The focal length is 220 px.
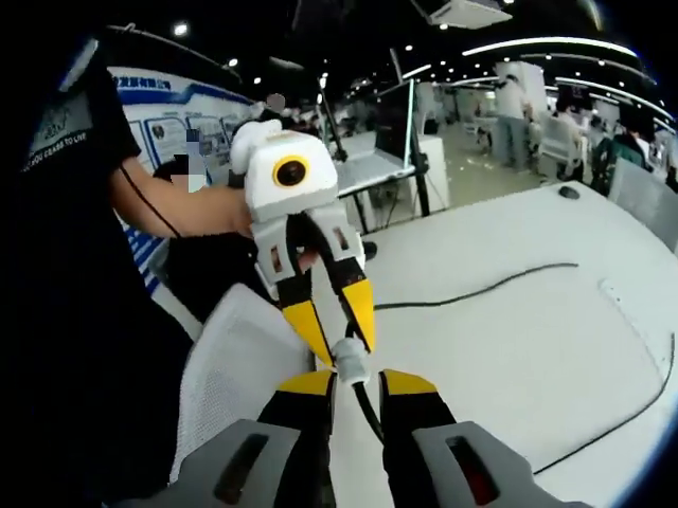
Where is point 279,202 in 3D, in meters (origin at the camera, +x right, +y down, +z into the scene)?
(-0.055, -0.047, 0.166)

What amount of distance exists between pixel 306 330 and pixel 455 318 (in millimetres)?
282

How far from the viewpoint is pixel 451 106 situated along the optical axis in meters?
3.618

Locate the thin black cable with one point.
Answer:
(366,407)

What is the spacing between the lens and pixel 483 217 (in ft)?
1.756

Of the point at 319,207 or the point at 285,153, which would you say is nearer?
the point at 285,153

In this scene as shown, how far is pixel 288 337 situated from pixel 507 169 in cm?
362.6

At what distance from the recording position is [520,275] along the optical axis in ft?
1.139

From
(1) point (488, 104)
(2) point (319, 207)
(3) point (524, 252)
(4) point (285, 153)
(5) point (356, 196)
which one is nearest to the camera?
(4) point (285, 153)

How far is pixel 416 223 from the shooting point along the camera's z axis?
0.593 metres

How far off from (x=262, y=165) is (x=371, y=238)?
1.547 ft

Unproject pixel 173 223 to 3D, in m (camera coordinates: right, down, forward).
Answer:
(-0.258, -0.058, 0.250)

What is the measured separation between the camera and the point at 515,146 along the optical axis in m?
2.166

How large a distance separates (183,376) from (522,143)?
11.791ft

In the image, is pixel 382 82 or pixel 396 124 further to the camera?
pixel 382 82

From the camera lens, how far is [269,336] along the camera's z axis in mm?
333

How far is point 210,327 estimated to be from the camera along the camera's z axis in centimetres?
25.3

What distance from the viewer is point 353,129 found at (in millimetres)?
3908
